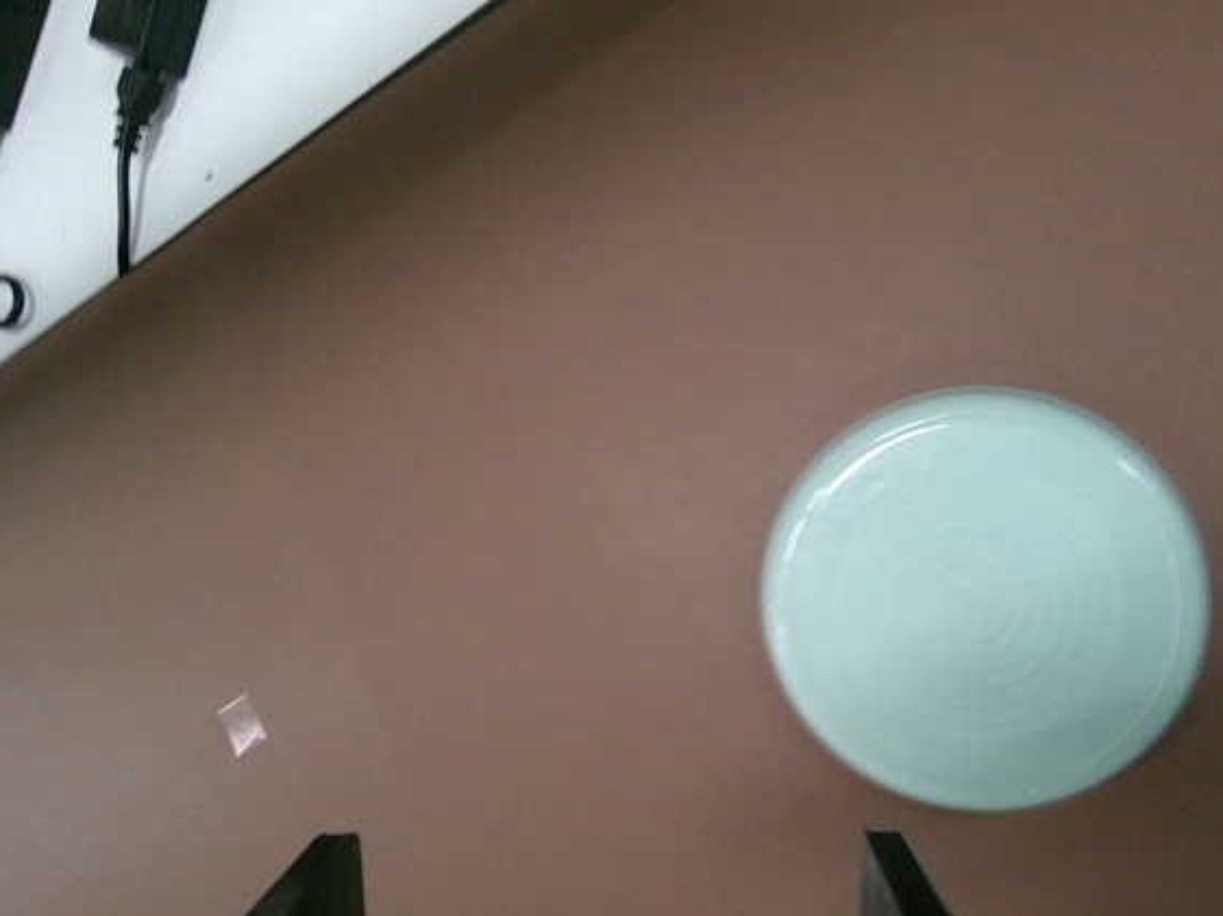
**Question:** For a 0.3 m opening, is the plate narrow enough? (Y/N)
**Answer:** Y

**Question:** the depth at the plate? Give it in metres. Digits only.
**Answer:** 0.337

